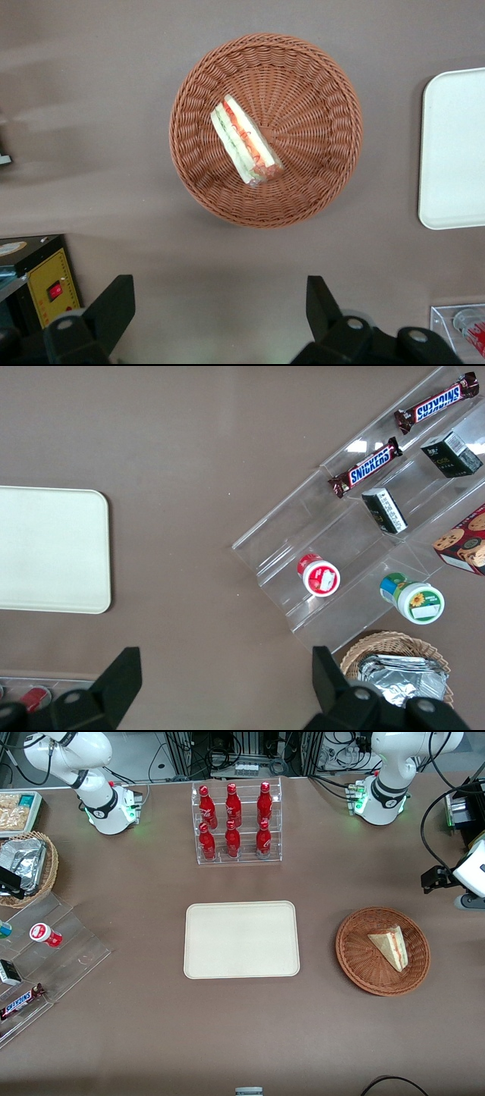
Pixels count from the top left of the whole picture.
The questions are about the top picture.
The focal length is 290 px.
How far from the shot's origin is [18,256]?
0.47 m

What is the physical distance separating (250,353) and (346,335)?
1.970ft

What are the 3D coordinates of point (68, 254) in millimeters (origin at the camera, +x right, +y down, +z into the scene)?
(-347, 134, 574)

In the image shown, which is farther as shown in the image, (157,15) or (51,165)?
(51,165)

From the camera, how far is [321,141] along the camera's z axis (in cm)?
48.4

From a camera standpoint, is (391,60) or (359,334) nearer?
(359,334)

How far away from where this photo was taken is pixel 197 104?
1.532 ft

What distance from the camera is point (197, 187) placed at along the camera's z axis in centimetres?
48.0

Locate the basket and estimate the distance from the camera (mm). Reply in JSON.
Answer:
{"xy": [319, 100], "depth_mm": 468}

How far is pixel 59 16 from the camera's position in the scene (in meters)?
0.46

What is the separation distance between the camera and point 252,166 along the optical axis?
0.39 meters

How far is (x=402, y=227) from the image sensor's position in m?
0.53

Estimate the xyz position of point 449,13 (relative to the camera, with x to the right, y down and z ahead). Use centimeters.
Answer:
(30.7, -25.9, 44.0)

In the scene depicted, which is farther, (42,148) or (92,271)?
(92,271)

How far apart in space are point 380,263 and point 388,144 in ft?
0.73

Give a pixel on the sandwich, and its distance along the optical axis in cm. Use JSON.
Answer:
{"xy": [247, 145], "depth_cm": 40.2}

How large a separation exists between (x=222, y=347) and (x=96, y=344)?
0.60 metres

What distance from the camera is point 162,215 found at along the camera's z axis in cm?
54.5

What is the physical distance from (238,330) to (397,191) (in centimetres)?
41.3
